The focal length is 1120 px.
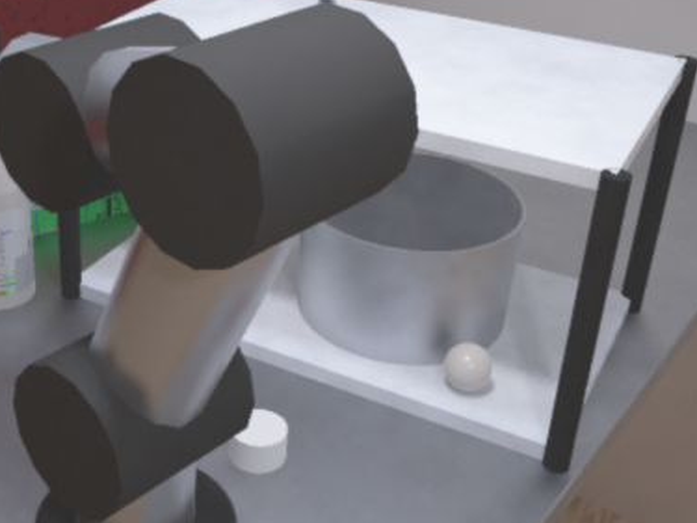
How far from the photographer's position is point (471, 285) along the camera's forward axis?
97.2cm

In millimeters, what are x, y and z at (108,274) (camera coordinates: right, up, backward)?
(-235, -13, -1086)

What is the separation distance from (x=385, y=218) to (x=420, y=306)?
0.637 feet

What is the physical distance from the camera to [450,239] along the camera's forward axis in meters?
1.138

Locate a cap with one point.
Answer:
[261,443]

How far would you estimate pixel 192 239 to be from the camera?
0.536 m

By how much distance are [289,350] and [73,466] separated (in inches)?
13.24

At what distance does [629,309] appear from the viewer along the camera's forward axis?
113.4cm

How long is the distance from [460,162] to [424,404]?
26.1 centimetres

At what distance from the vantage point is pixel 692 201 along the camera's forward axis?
1.360 meters

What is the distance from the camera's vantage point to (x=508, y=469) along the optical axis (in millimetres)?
917

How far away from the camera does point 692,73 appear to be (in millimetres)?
1012

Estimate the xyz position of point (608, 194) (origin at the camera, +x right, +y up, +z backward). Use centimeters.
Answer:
(17.6, 4.7, -79.7)

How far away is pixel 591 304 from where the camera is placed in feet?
2.756

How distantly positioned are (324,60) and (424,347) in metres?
0.496

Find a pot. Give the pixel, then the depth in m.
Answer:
(407, 285), 0.957 m
